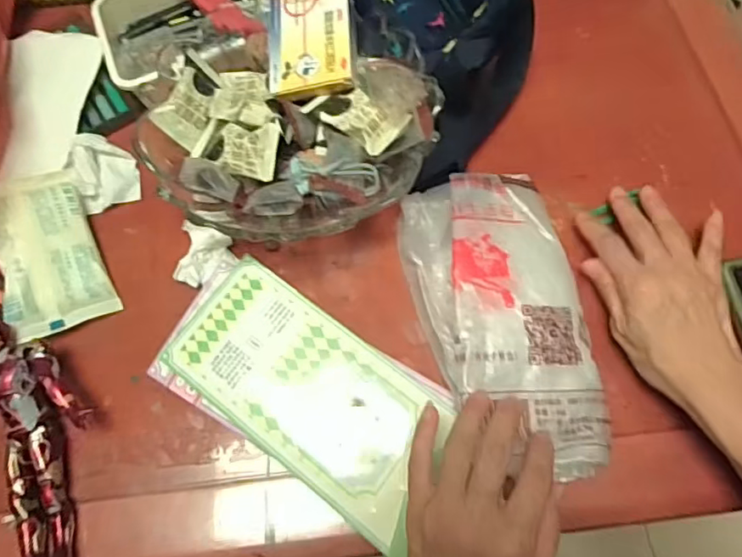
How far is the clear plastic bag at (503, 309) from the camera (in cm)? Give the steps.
Opposite edges: (458, 174), (561, 483)
Physical span: about 23.3 cm
Span in pixels = sqrt((561 - 458)^2 + (483 - 174)^2) = 326 px
Focal length: about 570 px
Distance = focal length * physical span / span in pixels = 570 * 23.3 / 326 = 40.7 cm
